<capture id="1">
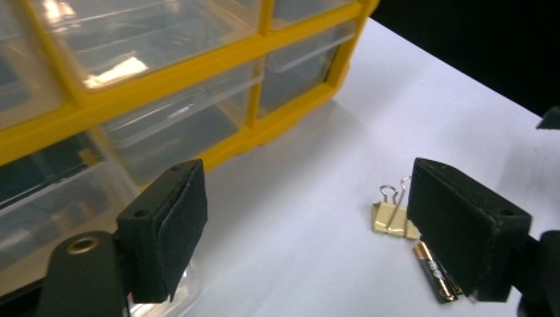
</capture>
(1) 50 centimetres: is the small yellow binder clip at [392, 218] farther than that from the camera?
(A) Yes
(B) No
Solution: B
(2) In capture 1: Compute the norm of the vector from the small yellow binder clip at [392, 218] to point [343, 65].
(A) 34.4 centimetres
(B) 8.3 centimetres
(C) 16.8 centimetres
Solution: C
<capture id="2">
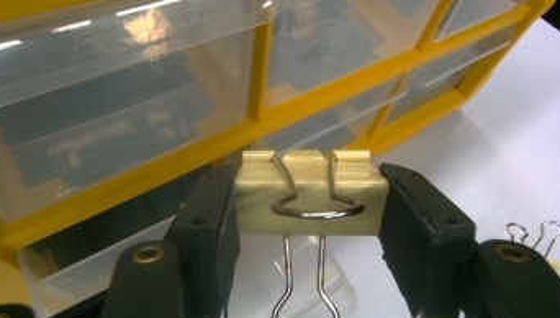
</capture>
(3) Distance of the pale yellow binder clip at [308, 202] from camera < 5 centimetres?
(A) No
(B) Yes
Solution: A
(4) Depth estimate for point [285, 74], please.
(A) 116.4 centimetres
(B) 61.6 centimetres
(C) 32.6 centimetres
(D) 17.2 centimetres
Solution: D
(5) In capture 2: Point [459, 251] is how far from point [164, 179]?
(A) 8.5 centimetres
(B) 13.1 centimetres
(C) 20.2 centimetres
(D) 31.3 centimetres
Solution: B
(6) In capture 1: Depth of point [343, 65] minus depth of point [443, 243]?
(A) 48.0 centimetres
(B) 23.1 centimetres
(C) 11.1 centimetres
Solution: B
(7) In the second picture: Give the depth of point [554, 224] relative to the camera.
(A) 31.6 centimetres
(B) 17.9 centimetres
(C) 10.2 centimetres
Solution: A
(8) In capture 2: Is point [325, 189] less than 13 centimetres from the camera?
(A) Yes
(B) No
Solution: A
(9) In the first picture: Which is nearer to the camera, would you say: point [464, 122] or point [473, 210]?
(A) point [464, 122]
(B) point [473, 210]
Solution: B
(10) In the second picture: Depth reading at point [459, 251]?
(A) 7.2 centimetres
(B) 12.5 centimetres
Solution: A
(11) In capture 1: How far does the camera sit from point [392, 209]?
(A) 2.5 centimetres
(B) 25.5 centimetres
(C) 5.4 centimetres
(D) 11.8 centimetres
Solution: B
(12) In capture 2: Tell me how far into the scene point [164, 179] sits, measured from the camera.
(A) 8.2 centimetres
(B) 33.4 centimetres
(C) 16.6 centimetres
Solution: C
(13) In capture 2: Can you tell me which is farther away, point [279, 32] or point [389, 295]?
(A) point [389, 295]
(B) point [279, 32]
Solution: A
